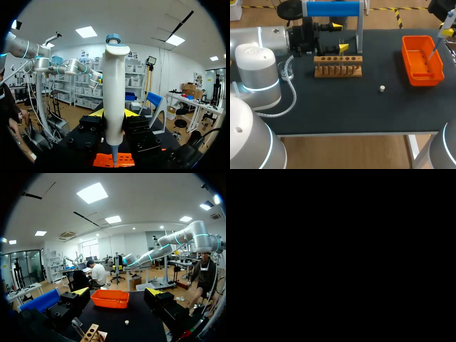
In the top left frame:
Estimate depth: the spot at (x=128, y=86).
2.13 metres

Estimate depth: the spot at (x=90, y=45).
2.87 metres

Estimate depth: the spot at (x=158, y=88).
2.54 metres

